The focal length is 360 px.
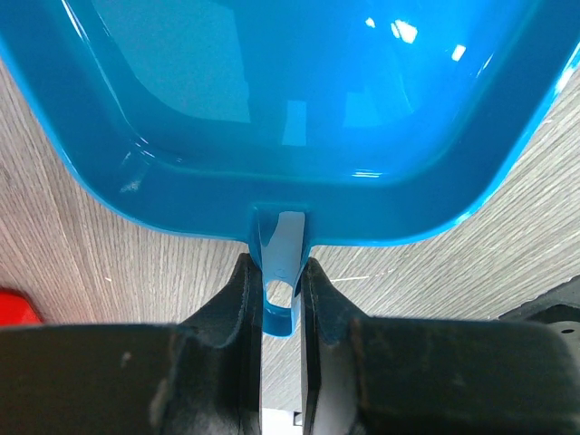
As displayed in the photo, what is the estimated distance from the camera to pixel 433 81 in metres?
0.099

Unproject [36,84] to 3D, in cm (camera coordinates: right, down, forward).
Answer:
(-6.1, -3.3, 8.5)

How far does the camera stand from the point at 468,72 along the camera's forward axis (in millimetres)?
97

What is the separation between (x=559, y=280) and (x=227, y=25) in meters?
0.184

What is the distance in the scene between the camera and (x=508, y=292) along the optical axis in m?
0.182

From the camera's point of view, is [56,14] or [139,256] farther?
[139,256]

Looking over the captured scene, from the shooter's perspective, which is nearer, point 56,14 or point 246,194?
point 56,14

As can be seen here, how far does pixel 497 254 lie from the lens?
6.12 inches

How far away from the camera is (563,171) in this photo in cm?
11.7

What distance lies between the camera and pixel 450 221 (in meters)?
0.101

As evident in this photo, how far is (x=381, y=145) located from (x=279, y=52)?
4.4 centimetres

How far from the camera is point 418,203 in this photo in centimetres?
11.2

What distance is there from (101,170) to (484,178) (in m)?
0.109

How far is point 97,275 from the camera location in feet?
0.610

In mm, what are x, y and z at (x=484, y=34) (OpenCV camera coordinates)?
(49, -47, 89)

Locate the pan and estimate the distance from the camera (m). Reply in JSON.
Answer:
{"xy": [299, 91], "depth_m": 0.104}

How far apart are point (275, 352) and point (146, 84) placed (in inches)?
8.57

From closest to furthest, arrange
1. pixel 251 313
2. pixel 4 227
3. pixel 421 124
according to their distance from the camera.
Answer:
pixel 251 313, pixel 421 124, pixel 4 227
